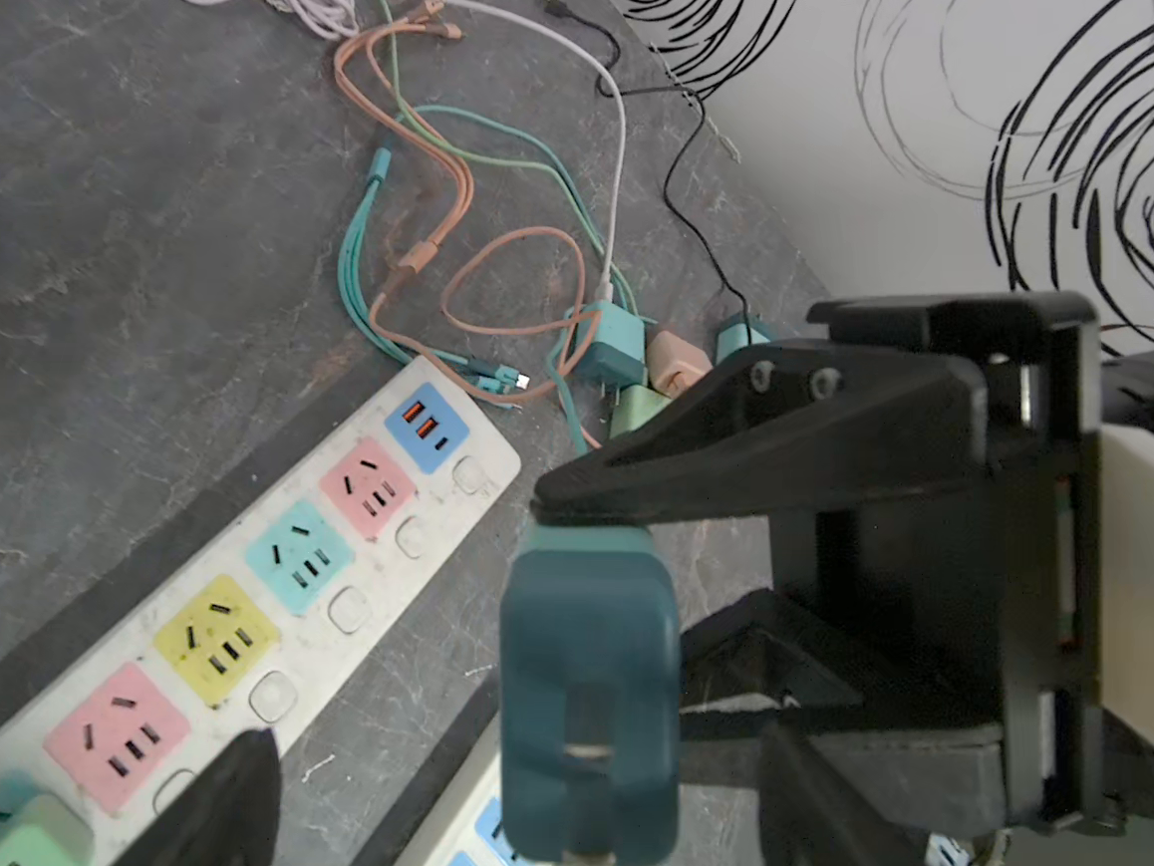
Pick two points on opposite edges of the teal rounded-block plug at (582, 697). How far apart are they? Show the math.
True size: about 2.6 cm
Opposite edges: (501, 697), (678, 697)
Size in pixels = 678 - 501 = 177 px
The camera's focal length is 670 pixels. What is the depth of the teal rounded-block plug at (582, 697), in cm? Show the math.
Distance = focal length * true size / size in pixels = 670 * 2.6 / 177 = 9.8 cm
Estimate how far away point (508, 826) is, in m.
0.099
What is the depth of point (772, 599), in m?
0.180
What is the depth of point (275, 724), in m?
0.263
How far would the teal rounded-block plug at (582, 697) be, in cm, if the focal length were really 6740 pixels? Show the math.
Distance = focal length * true size / size in pixels = 6740 * 2.6 / 177 = 99.0 cm
